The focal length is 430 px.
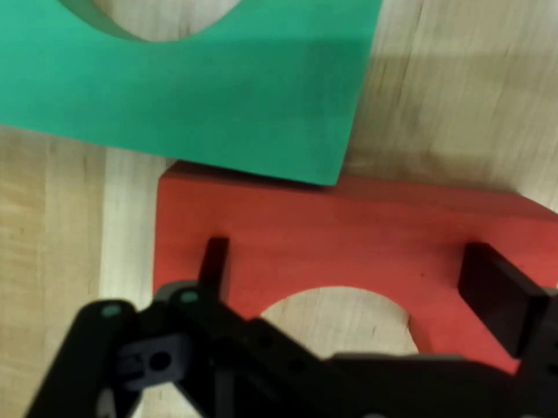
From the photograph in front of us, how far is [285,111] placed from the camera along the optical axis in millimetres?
141

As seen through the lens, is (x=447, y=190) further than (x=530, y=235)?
Yes

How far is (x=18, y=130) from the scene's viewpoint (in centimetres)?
18.1

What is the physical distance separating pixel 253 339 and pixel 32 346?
0.18 metres

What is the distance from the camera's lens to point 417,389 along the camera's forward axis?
0.09 meters

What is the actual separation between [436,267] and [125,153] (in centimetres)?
13.5

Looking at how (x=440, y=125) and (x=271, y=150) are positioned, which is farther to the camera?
(x=440, y=125)

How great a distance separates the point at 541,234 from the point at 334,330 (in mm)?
100

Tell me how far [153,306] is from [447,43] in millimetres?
145

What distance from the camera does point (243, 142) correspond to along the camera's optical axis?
0.14 metres

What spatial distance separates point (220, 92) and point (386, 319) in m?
0.14

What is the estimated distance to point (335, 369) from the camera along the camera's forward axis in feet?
0.27

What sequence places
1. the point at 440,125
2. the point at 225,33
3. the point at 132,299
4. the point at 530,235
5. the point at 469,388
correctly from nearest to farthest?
the point at 469,388 → the point at 225,33 → the point at 530,235 → the point at 440,125 → the point at 132,299

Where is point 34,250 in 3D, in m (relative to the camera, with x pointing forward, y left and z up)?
(0.199, 0.116, -0.020)

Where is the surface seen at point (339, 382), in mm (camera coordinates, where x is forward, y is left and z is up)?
(76, -11, -31)

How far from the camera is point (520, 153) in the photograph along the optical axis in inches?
7.14

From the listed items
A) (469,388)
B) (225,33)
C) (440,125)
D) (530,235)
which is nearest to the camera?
(469,388)

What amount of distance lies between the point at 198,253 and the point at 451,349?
107mm

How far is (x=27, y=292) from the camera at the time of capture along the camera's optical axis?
20.6cm

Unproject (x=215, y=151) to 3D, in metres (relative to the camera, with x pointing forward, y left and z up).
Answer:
(0.145, 0.022, 0.020)

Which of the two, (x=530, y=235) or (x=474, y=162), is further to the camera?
(x=474, y=162)

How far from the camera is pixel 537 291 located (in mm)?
126

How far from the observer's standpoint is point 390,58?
17.0 centimetres
